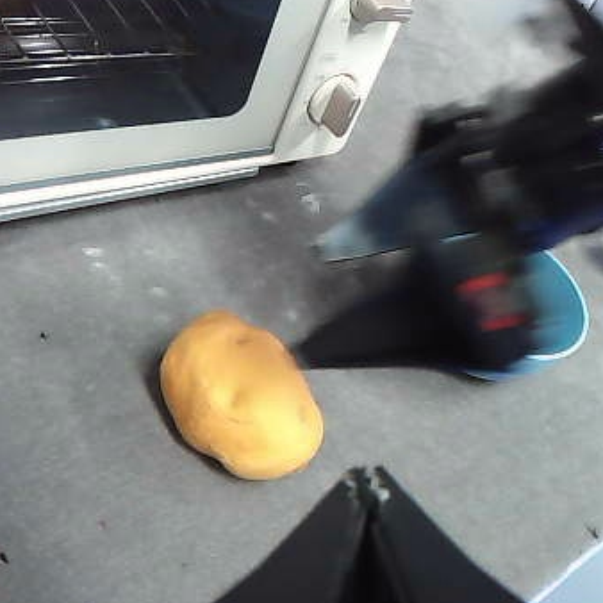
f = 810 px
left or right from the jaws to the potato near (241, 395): left
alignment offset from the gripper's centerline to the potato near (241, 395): 61 mm left / 94 mm down
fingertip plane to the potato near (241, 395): 247 mm
